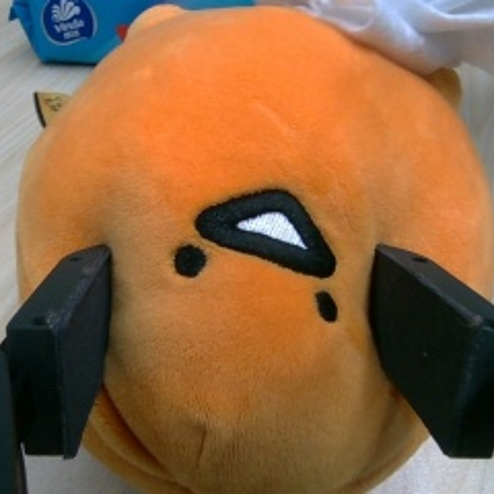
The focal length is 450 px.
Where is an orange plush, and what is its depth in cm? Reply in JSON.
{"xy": [248, 153], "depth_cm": 8.3}
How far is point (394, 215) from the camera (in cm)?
8.9
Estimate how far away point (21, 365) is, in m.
0.065
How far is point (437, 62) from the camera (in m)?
0.115
